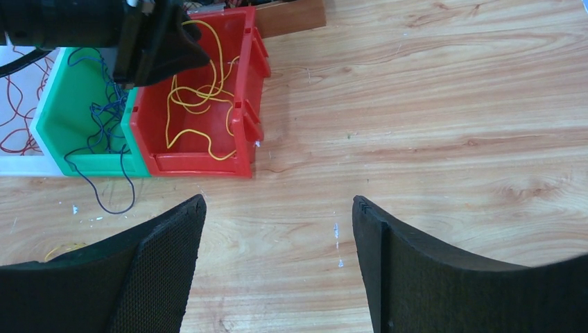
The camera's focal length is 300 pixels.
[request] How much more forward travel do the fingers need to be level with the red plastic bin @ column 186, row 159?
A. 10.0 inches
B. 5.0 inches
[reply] B
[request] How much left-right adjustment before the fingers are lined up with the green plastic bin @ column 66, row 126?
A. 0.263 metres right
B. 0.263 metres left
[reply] B
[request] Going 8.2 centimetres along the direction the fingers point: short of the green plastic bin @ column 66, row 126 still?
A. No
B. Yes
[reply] B
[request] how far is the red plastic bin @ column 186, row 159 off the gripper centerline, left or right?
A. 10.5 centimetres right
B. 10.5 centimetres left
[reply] B
